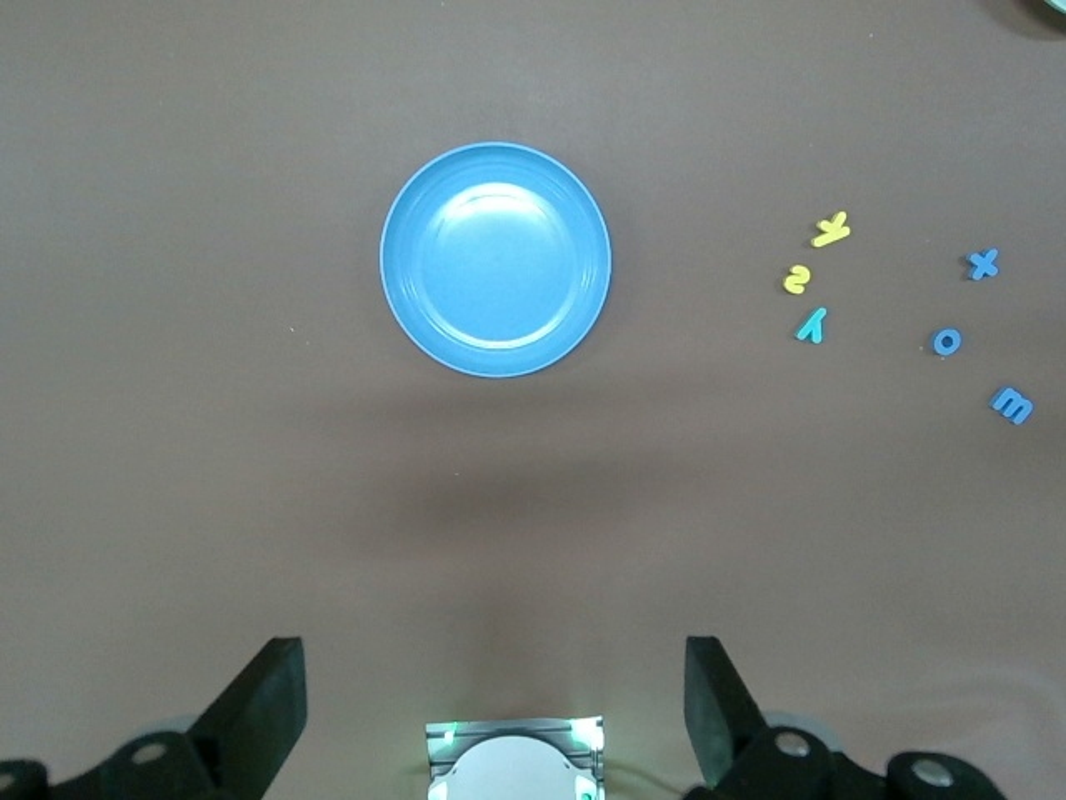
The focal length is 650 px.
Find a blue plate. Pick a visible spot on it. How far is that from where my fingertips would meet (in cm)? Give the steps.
Where the fingertips would meet: pixel (497, 651), depth: about 16.4 cm
Blue plate: pixel (493, 240), depth: about 56.6 cm
Forward = object depth - fingertip depth = 56.6 - 16.4 = 40.2 cm
Right of the fingertips: about -2.9 cm
Down from the fingertips: about -20.8 cm
Distance = sqrt(forward^2 + right^2 + down^2) = sqrt(40.2^2 + (-2.9)^2 + (-20.8)^2) = 45.4 cm
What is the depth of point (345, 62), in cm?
53.1
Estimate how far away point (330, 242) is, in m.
0.57
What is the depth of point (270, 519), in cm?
63.6
